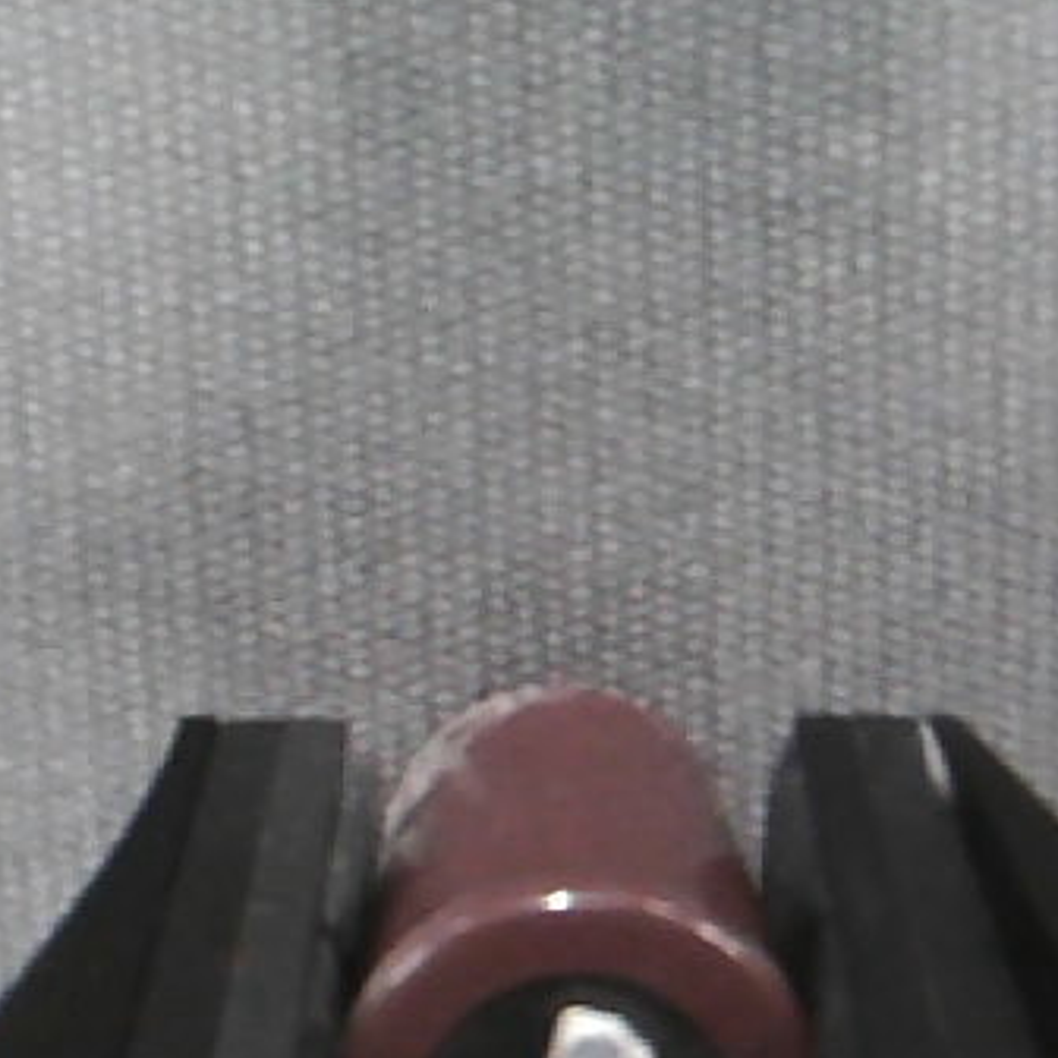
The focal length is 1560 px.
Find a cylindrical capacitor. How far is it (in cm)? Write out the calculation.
Pixel: (577, 1031)
Endpoints: (373, 952), (766, 952)
Size in the image = 766 - 373 = 393 px
Physical size: about 2.4 cm
Depth = focal length * physical size / size in the image = 1560 * 2.4 / 393 = 9.5 cm
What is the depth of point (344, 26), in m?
0.134
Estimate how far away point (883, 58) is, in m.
0.133
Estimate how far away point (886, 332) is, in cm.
13.6
